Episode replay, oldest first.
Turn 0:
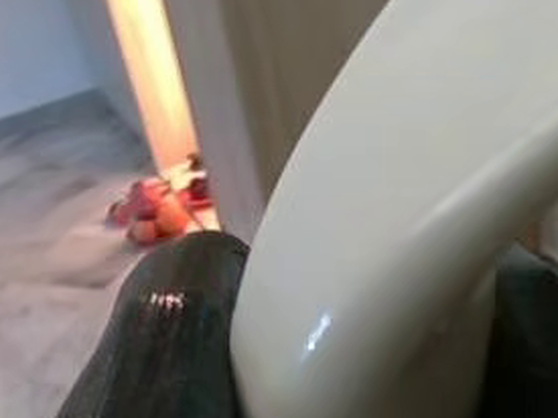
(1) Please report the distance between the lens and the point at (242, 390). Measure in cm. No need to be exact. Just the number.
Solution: 6
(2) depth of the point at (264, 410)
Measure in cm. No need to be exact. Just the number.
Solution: 6
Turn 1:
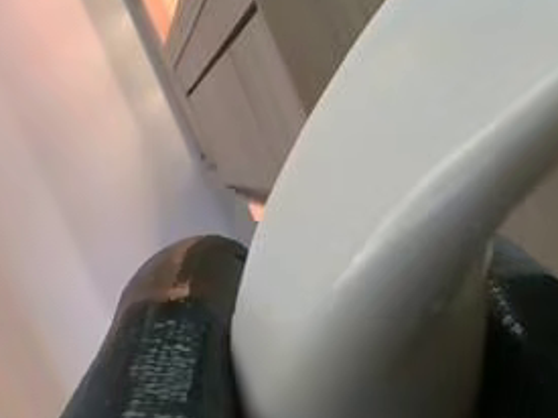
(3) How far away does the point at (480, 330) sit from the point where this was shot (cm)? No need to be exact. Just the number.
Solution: 6
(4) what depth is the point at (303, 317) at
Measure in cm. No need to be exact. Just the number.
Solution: 6
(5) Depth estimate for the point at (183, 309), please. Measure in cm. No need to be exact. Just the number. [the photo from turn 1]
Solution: 7
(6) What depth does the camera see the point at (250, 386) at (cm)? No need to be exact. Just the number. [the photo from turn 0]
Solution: 6
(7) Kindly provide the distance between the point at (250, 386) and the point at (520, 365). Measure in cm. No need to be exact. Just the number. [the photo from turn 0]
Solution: 2
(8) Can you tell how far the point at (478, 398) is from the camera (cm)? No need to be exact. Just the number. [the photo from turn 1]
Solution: 6
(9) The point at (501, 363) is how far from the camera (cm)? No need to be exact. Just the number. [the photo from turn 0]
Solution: 7
